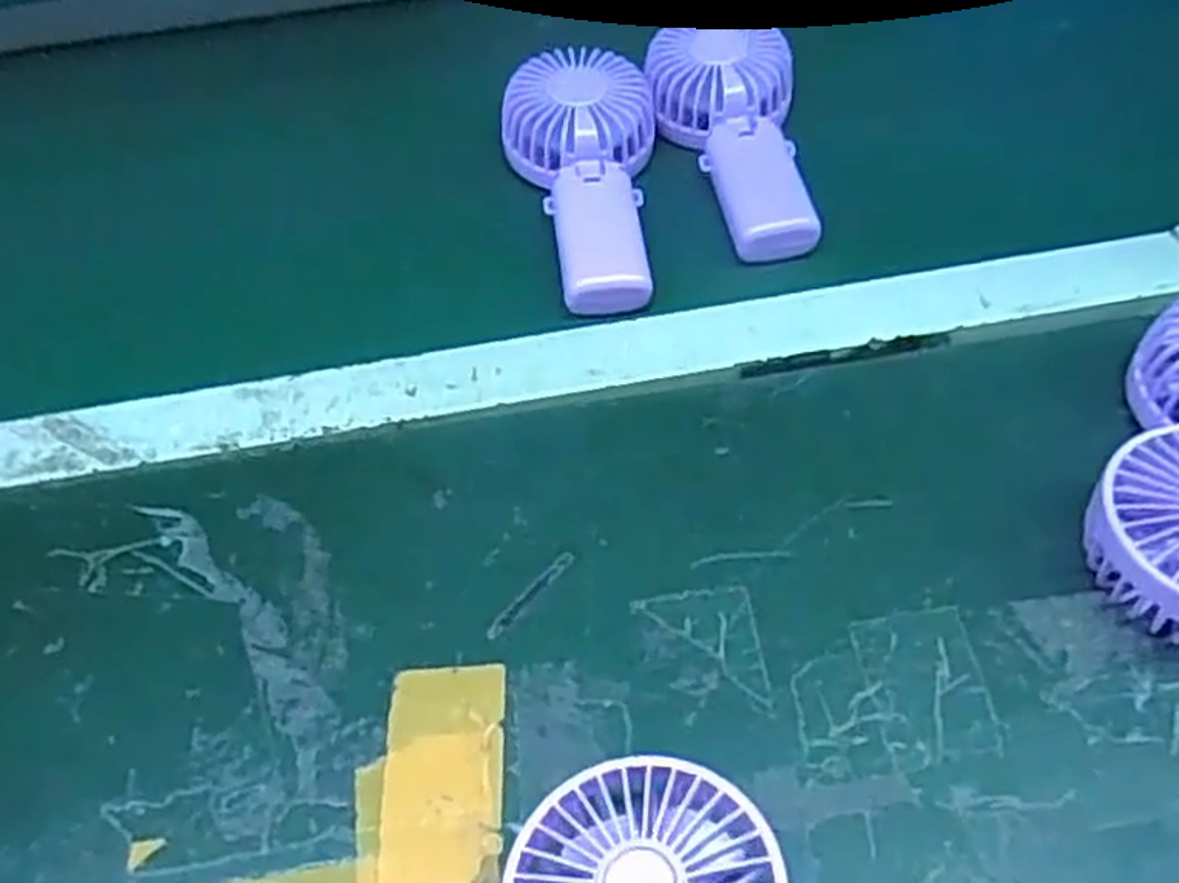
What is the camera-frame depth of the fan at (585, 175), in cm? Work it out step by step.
Edges: (580, 47), (580, 316)
Physical size across the view ≈ 14.5 cm
Size in the image = 316 - 47 = 269 px
Focal length ≈ 1030 px
Depth = focal length * physical size / size in the image = 1030 * 14.5 / 269 = 55.5 cm
